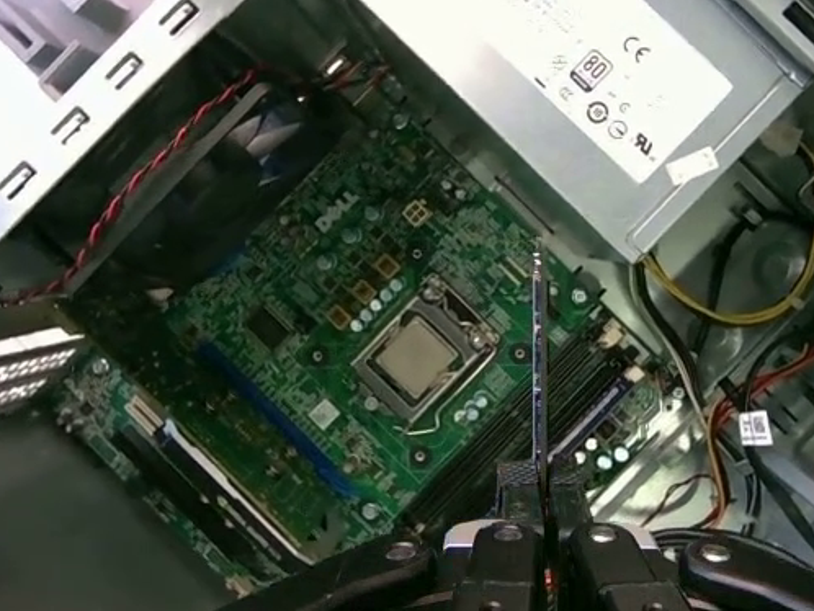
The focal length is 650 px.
**Question:** Planning a pinch grasp: is the processor socket at 437,343 narrower than the 5 inches finger gap? Reply YES or NO.
**Answer:** YES

